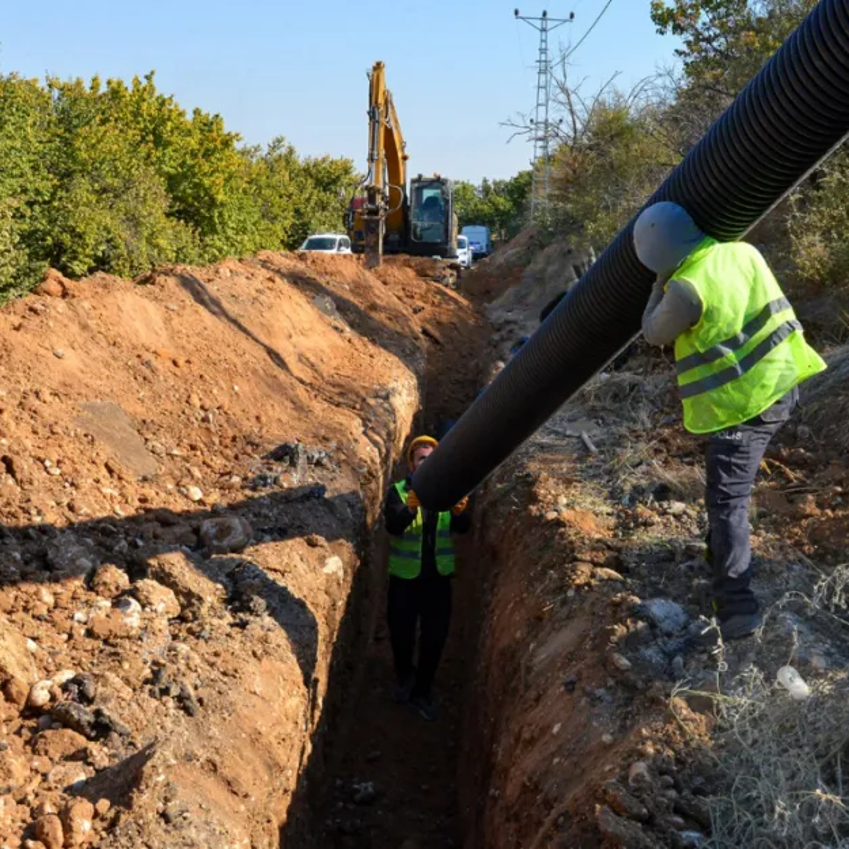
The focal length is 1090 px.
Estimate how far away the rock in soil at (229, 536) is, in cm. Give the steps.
Opposite edges: (198, 534), (253, 534)
True size ≈ 30.6 cm
Apparent size = 253 - 198 = 55 px
Distance = focal length · true size / apparent size = 1090 · 30.6 / 55 = 606.4 cm
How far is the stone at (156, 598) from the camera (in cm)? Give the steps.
Opposite edges: (133, 585), (180, 611)
True size ≈ 25.8 cm
Apparent size = √((180 - 133)² + (611 - 585)²) = 54 px
Distance = focal length · true size / apparent size = 1090 · 25.8 / 54 = 520.8 cm
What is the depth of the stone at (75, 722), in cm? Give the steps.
Opposite edges: (50, 710), (95, 732)
True size ≈ 19.3 cm
Apparent size = √((95 - 50)² + (732 - 710)²) = 50 px
Distance = focal length · true size / apparent size = 1090 · 19.3 / 50 = 420.7 cm
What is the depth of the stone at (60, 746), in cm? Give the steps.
Opposite edges: (32, 744), (89, 744)
True size ≈ 21.9 cm
Apparent size = 89 - 32 = 57 px
Distance = focal length · true size / apparent size = 1090 · 21.9 / 57 = 418.8 cm
